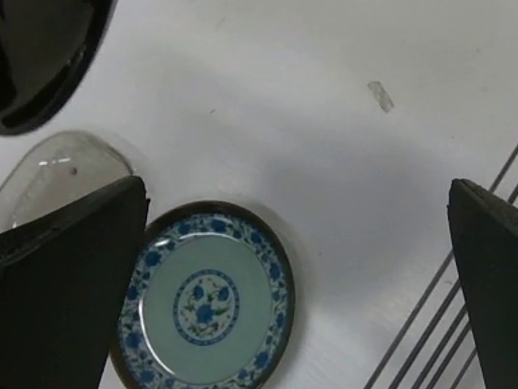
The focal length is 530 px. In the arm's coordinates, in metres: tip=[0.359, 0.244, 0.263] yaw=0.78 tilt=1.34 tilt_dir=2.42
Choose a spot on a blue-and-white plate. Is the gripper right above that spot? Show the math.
Blue-and-white plate: at (209, 307)
Where the gripper would land: (409, 303)
Gap right in the picture: about -0.146 m
Gap up in the picture: about 0.001 m
Picture right, in the arm's axes = (cos(yaw), sin(yaw)) = (cos(0.78), sin(0.78)) = (0.711, 0.703)
Picture up, in the arm's axes = (-sin(yaw), cos(yaw)) = (-0.703, 0.711)
Move = gap right * picture right + gap up * picture up = -0.146 * (0.711, 0.703) + 0.001 * (-0.703, 0.711) = (-0.105, -0.102) m
Target = tip + move = (0.359, 0.244) + (-0.105, -0.102) = (0.254, 0.142) m
Distance to move = sqrt((-0.105)^2 + (-0.102)^2) = 0.146 m
Lined up (within 0.02 m)? 0.146 >= 0.02, so no
